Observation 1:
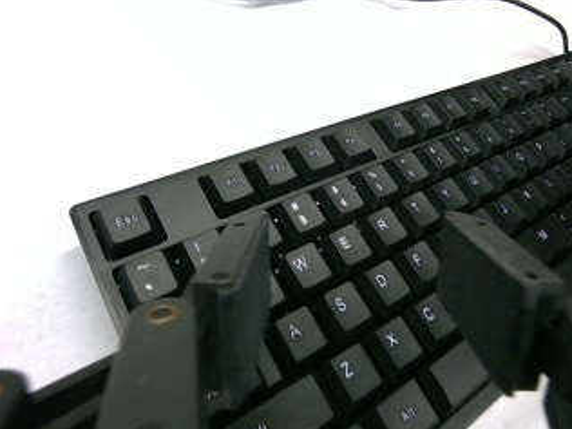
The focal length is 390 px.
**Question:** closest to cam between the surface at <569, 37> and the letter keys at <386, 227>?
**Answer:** The letter keys at <386, 227>.

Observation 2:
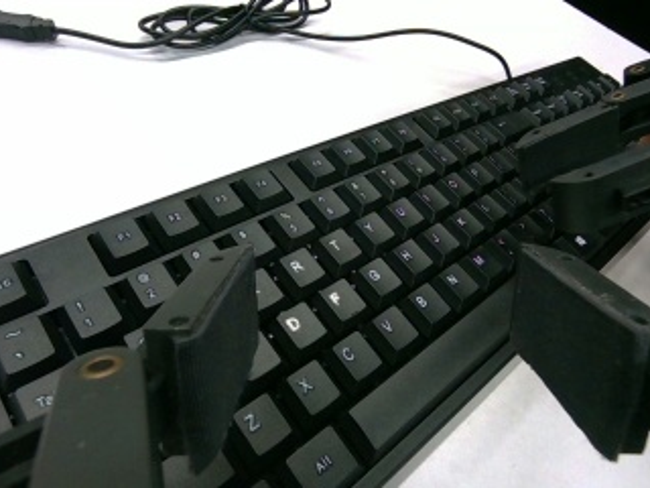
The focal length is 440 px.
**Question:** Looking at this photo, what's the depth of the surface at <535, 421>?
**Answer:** 17 cm.

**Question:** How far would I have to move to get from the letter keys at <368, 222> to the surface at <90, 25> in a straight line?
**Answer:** 21 cm.

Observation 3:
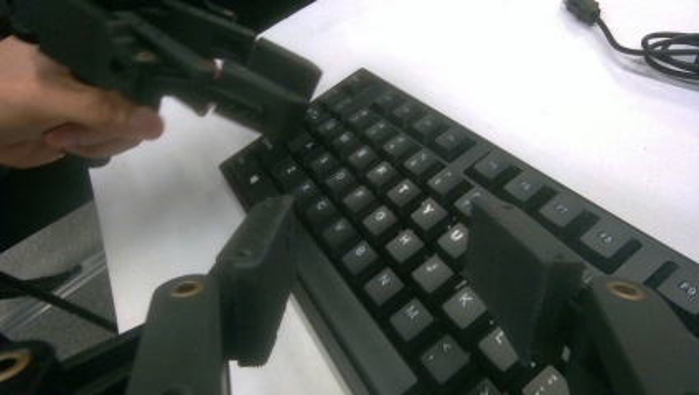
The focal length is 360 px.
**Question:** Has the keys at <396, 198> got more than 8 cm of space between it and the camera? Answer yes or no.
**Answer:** Yes.

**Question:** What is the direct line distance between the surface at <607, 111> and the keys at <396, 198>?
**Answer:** 14 cm.

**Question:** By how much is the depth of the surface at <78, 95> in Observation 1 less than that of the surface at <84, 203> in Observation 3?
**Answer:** 101 cm.

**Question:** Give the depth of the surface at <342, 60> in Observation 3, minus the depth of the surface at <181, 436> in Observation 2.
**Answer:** 25 cm.

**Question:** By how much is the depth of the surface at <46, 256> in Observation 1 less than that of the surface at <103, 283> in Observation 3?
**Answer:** 95 cm.

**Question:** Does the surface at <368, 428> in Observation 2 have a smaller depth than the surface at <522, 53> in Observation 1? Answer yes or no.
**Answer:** Yes.

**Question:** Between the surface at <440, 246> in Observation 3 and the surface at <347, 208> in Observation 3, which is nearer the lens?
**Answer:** The surface at <440, 246> in Observation 3.

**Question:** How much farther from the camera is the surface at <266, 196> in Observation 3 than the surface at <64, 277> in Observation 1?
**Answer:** 7 cm.

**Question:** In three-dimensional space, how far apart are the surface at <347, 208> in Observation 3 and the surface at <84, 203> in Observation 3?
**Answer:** 134 cm.

